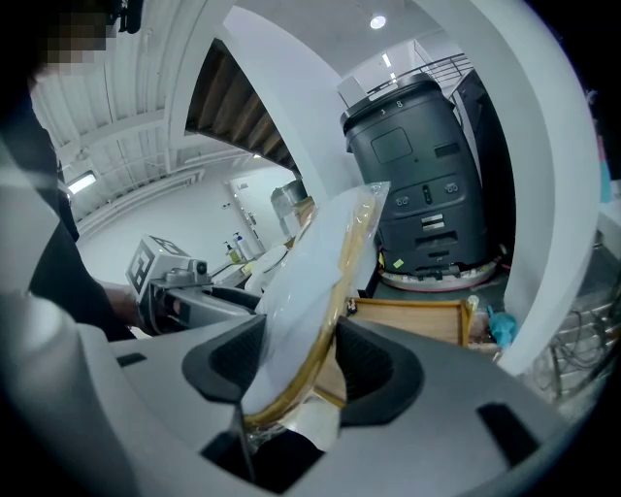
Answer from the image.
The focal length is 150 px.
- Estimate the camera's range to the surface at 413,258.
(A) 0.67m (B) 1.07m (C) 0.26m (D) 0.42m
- (A) 0.67m
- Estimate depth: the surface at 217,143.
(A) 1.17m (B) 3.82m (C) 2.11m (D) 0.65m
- (C) 2.11m
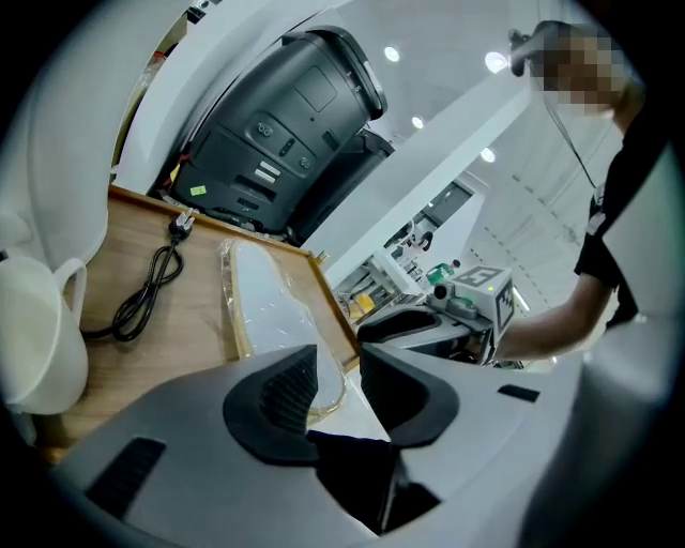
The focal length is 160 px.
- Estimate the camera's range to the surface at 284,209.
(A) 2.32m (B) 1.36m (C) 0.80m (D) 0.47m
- (C) 0.80m
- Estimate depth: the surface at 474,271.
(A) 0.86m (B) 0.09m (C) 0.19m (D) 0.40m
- (C) 0.19m
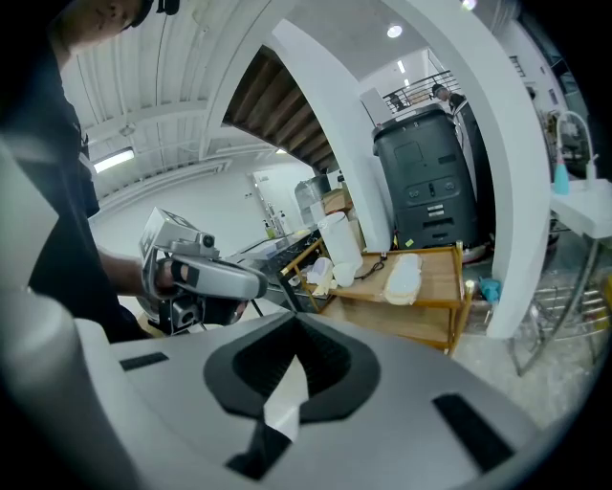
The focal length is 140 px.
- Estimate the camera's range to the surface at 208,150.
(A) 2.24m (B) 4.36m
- (A) 2.24m
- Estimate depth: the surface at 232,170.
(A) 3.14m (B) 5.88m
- (A) 3.14m
